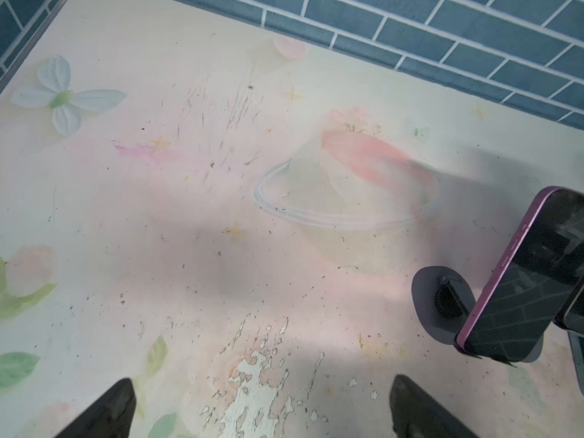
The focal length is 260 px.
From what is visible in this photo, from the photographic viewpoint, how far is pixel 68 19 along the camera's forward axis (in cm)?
34.0

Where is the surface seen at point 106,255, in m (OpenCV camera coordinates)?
(-0.186, 0.034, 0.235)

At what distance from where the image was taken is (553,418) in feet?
0.990

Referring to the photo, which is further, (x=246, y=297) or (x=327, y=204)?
(x=327, y=204)

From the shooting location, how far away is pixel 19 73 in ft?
0.940

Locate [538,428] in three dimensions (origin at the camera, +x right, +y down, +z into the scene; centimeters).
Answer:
(25.7, 20.6, 29.2)

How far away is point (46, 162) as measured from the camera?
255mm

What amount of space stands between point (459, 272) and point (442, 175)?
0.137 meters

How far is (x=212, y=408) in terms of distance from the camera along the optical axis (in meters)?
0.210

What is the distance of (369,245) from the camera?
32.5cm

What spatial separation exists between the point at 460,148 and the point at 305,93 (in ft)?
0.837

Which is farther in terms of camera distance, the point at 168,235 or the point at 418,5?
the point at 418,5

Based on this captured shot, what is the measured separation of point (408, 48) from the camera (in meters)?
0.496

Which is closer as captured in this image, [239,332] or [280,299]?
[239,332]

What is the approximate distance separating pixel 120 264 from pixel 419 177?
393 mm

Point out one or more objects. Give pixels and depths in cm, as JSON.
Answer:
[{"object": "white butterfly", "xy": [66, 95], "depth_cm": 29.3}]

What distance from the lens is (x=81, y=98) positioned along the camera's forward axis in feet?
0.976

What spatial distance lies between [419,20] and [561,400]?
1.669 feet
